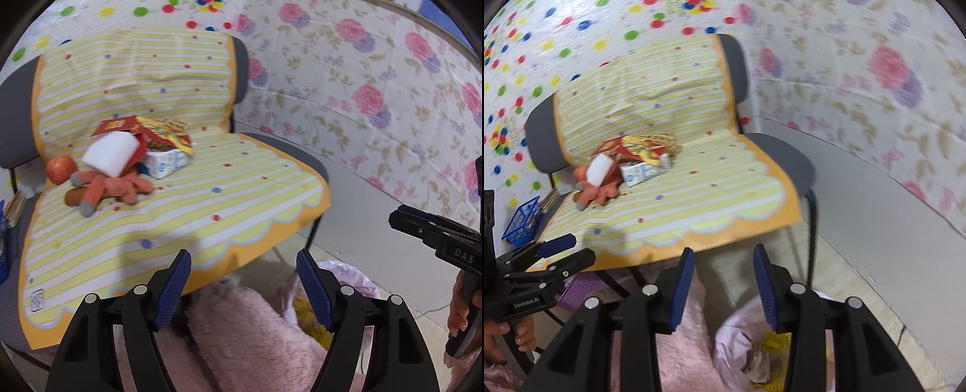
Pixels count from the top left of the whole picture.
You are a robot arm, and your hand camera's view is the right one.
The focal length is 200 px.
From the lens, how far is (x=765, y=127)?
2.853 ft

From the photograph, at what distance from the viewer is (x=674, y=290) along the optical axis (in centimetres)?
7.3

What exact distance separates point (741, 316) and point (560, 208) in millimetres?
550

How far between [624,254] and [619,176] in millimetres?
206

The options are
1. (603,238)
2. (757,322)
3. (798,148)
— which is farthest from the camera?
(798,148)

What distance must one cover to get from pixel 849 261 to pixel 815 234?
1.367 ft

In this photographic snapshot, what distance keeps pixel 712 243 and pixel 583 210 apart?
31.0 cm

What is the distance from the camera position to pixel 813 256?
1.400ft

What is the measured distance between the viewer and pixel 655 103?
50.7 cm

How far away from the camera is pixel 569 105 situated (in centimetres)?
43.3

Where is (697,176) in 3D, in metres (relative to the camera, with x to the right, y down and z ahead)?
(-0.054, -0.040, 0.395)

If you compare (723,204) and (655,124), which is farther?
(655,124)

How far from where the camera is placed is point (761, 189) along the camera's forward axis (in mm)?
317

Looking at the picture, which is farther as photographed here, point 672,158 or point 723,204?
point 672,158

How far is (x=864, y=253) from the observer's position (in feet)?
1.78

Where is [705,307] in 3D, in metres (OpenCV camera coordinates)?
(-0.067, 0.389, 0.607)

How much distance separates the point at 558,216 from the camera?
38.1cm
